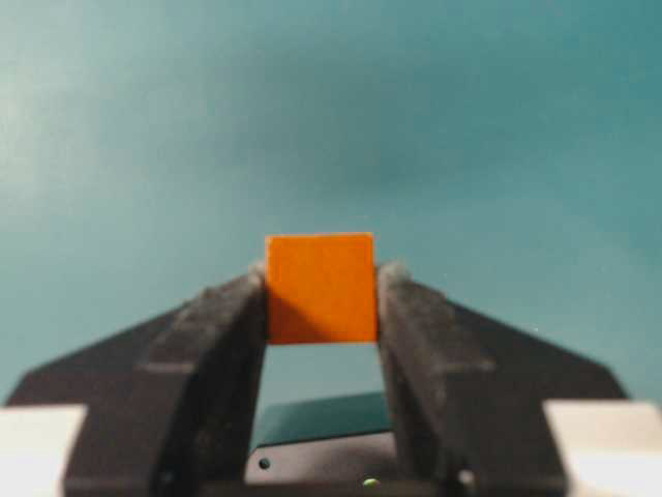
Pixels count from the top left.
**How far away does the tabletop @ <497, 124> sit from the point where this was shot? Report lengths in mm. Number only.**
321

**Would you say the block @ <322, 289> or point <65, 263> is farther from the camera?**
point <65, 263>

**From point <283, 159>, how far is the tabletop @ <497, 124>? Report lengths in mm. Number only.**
103

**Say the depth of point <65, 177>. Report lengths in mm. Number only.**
333

